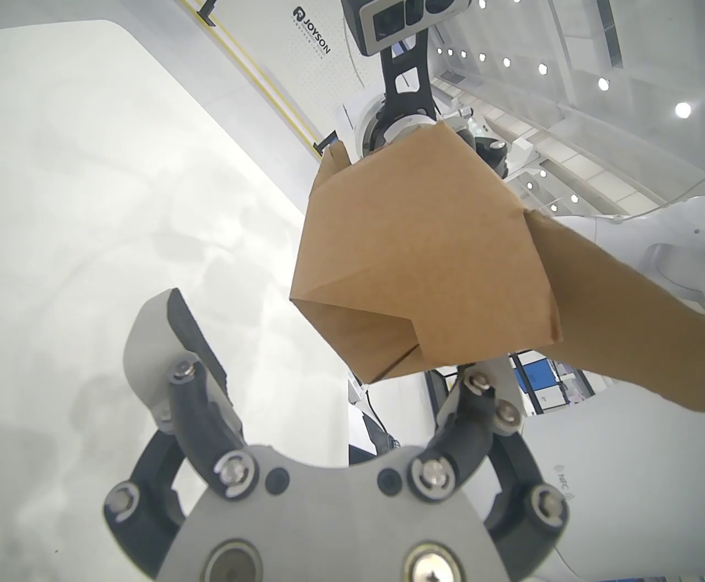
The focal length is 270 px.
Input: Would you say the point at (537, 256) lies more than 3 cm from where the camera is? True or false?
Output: True
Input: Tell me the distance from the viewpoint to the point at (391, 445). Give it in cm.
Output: 86.1 cm
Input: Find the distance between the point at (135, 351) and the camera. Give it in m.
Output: 0.076 m
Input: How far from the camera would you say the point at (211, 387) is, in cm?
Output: 7.5 cm
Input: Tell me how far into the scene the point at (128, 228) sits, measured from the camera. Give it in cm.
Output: 25.2 cm
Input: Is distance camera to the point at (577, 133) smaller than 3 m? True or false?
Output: False
